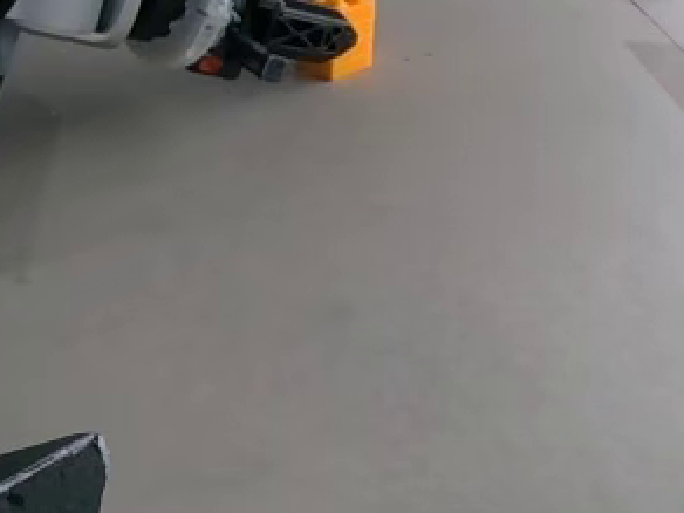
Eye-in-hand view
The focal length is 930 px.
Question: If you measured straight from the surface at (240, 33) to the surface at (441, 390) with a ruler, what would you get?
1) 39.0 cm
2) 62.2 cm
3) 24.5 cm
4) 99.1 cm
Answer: 3)

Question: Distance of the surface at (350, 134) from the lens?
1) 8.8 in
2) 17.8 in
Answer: 2)

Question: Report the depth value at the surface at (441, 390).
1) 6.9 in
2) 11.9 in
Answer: 2)

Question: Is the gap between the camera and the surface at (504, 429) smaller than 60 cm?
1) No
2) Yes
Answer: 2)

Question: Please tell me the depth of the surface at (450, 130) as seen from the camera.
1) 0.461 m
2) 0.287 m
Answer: 1)

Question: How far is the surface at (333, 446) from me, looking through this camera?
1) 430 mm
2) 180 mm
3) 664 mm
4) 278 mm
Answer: 4)

